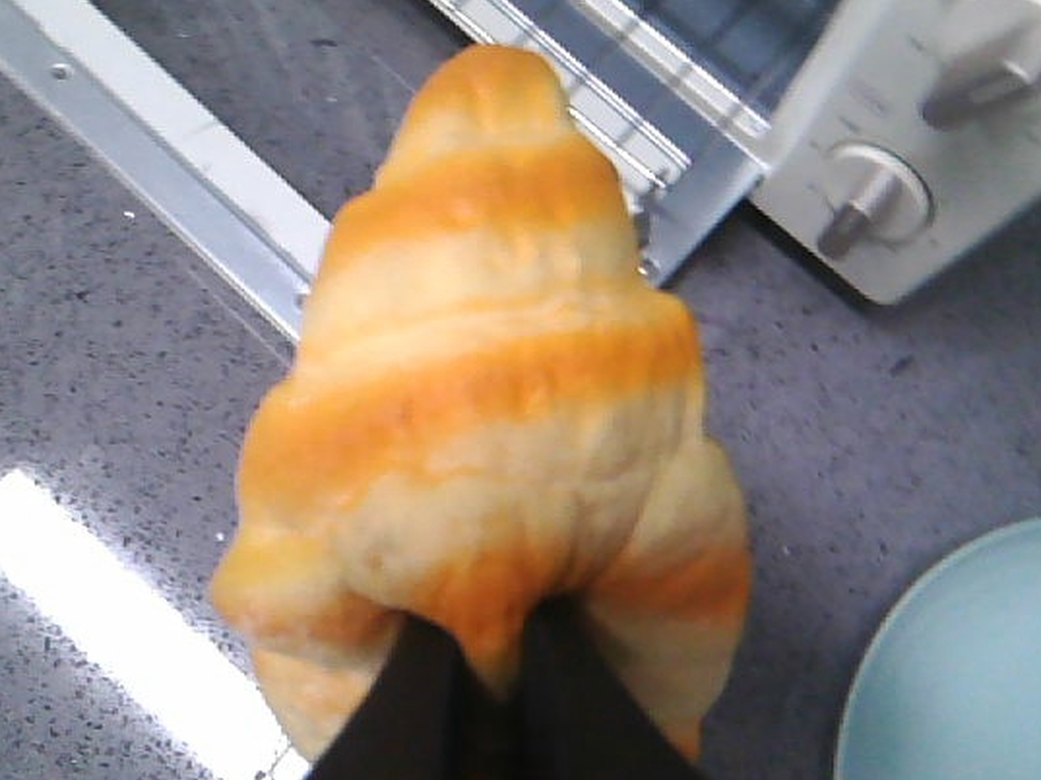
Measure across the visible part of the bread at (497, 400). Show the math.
Actual size: about 5.9 cm
Edges: (265, 402), (703, 400)
Size in the image = sqrt((703 - 265)^2 + (402 - 400)^2) = 438 px
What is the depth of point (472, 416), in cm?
11.3
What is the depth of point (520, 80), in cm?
13.3
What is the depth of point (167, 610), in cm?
33.1
